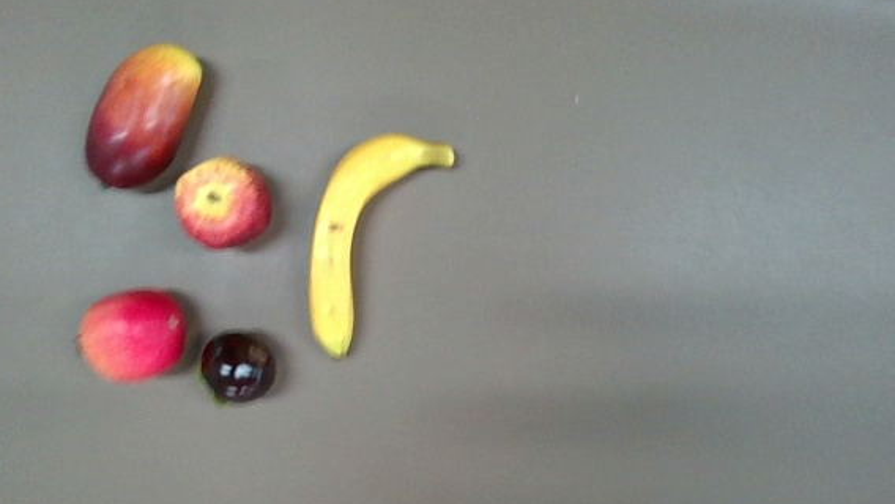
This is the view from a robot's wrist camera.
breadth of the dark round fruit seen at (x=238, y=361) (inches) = 2
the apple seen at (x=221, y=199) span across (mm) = 71
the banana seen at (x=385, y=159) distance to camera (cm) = 47
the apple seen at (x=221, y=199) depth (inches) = 18
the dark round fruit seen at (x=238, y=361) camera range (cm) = 48
